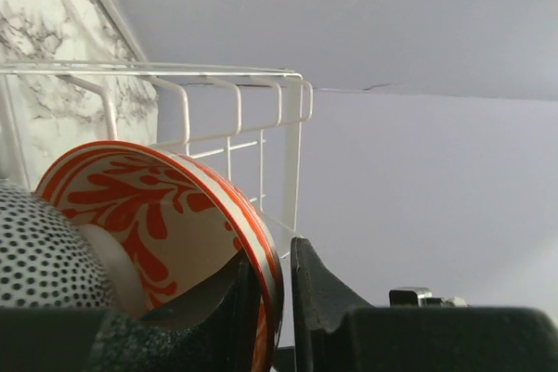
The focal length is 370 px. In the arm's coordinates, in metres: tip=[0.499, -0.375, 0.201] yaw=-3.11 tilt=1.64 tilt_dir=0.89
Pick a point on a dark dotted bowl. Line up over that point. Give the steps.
Dark dotted bowl: at (40, 251)
Going straight down, the gripper lands: left of the image
Offset right in the image ≈ 0.054 m
Offset up in the image ≈ -0.007 m
Image right, in the arm's axes = (cos(yaw), sin(yaw)) = (cos(-3.11), sin(-3.11)) = (-1.000, -0.032)
Image up, in the arm's axes = (-sin(yaw), cos(yaw)) = (0.032, -1.000)
Move = offset right × image right + offset up × image up = 0.054 × (-1.000, -0.032) + (-0.007) × (0.032, -1.000) = (-0.054, 0.005) m
Goal = tip + move = (0.499, -0.375) + (-0.054, 0.005) = (0.445, -0.370) m
Length of the move = √((-0.054)² + 0.005²) = 0.054 m
Lined up to begin with (within 0.02 m)? 0.054 ≥ 0.02, so no
